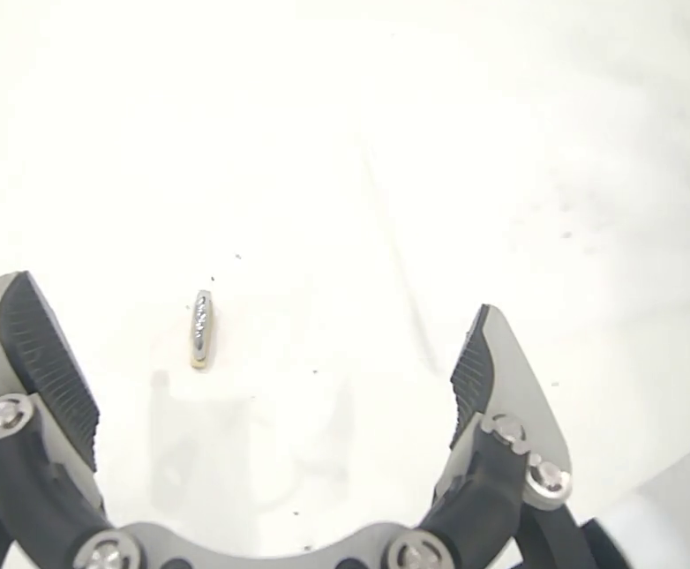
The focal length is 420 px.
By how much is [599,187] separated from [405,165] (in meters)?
0.172

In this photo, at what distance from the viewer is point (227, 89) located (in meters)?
0.300

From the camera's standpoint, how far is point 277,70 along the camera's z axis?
0.316 m

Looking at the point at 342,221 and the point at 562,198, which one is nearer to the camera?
the point at 342,221

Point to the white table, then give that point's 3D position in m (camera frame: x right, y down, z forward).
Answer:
(343, 42), at (-0.001, -0.193, 0.339)

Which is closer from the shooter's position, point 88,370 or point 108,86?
point 88,370

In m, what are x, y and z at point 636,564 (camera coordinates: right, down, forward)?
(0.215, 0.206, 0.326)

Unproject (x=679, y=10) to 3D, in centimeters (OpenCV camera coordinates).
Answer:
(36.0, -29.3, 47.8)

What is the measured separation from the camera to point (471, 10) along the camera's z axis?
38.5 centimetres

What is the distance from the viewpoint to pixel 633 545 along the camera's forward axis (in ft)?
1.074

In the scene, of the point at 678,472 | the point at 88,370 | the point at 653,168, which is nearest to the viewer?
the point at 88,370

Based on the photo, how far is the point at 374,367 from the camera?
0.290 m

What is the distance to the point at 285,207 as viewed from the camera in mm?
294

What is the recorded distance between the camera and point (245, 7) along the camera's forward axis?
1.049 ft

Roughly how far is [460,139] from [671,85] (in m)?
0.256

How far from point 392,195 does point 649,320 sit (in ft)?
0.758

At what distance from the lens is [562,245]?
355 millimetres

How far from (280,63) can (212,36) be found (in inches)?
2.18
